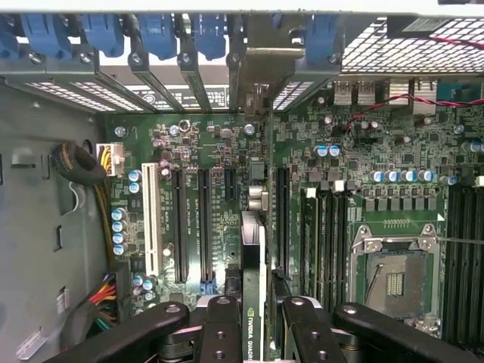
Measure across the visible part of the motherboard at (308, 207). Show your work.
True span ≈ 27.7 cm
Edges: (111, 192), (448, 218)
Span in pixels = sqrt((448 - 111)^2 + (218 - 192)^2) = 338 px
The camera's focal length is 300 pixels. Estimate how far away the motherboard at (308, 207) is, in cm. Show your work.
Distance = focal length * true span / span in pixels = 300 * 27.7 / 338 = 24.6 cm
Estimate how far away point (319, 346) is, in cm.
7.7
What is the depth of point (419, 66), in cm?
18.2
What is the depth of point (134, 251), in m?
0.237
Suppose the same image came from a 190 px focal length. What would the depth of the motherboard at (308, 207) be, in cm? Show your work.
Distance = focal length * true span / span in pixels = 190 * 27.7 / 338 = 15.6 cm
